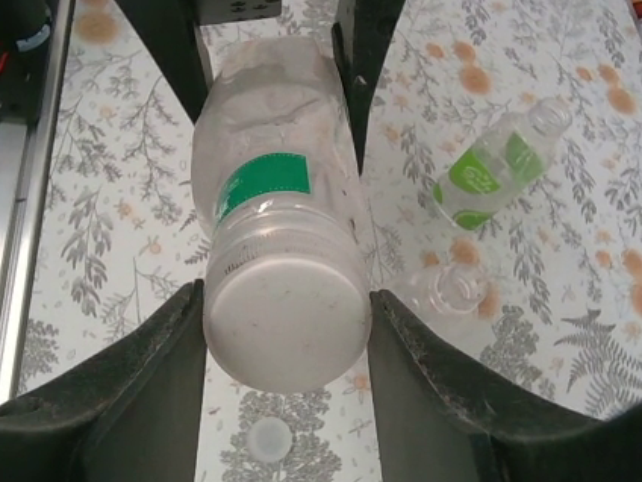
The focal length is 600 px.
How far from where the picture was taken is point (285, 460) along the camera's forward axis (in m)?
0.444

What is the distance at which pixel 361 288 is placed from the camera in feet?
0.449

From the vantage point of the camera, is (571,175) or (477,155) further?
(571,175)

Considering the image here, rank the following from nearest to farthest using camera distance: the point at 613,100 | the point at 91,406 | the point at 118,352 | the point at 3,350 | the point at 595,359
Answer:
the point at 91,406 < the point at 118,352 < the point at 3,350 < the point at 595,359 < the point at 613,100

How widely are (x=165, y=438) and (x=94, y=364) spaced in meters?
0.017

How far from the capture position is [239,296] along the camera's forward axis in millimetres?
133

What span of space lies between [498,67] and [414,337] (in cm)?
65.2

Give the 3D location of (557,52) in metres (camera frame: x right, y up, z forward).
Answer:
(0.293, 0.234, 0.740)

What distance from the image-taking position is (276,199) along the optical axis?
153mm

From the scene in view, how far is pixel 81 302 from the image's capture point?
444mm

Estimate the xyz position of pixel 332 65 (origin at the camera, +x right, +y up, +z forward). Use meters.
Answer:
(0.005, 0.074, 0.250)

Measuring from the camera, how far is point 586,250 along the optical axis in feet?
2.028

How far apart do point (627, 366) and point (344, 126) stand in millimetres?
481

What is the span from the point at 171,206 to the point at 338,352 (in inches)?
15.16

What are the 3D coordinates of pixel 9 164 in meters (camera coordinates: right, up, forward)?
(-0.254, 0.062, 0.472)

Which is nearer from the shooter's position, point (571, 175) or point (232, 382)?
point (232, 382)

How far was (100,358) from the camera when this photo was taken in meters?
0.096

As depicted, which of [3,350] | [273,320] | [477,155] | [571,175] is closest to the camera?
[273,320]

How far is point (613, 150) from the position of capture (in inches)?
27.35

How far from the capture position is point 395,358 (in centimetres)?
11.2

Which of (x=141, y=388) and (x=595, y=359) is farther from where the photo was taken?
(x=595, y=359)

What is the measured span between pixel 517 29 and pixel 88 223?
560mm

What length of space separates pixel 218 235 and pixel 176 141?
398 mm
